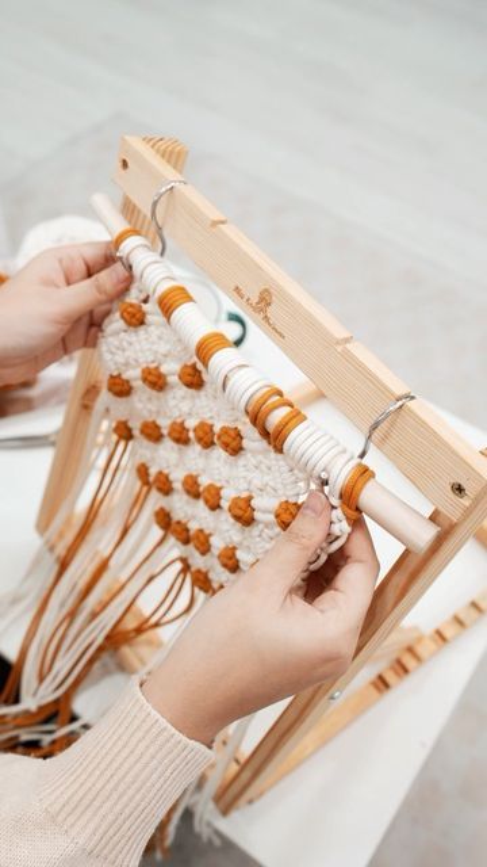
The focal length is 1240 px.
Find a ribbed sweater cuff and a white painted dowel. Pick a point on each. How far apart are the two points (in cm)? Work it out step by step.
Ribbed sweater cuff: at (121, 779), depth ≈ 70.1 cm
White painted dowel: at (372, 491), depth ≈ 66.8 cm
Difference in the image plane ≈ 21.5 cm
Depth difference = 70.1 - 66.8 = 3.3 cm
Distance = √(difference in the image plane² + depth difference²) = √(21.5² + 3.3²) = 21.8 cm
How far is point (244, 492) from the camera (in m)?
0.74
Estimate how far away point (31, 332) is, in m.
0.83
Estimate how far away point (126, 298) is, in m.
0.81
